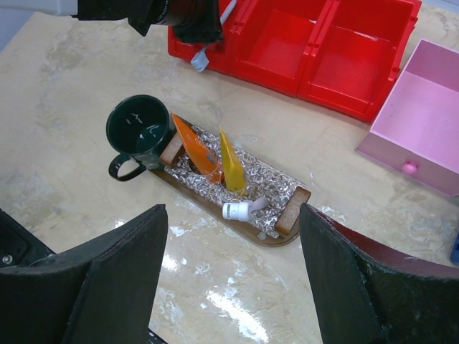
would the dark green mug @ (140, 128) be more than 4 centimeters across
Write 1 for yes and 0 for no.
1
